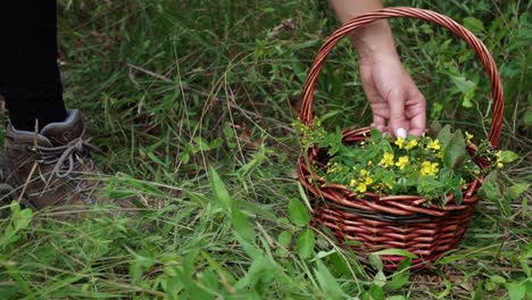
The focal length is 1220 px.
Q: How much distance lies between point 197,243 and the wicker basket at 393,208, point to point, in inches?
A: 11 inches
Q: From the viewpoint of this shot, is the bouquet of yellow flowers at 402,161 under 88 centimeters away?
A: no
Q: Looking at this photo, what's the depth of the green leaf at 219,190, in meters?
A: 1.63 meters
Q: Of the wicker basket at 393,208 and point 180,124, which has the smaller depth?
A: the wicker basket at 393,208
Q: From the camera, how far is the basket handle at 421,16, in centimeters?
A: 180 centimeters
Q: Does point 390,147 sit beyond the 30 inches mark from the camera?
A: yes
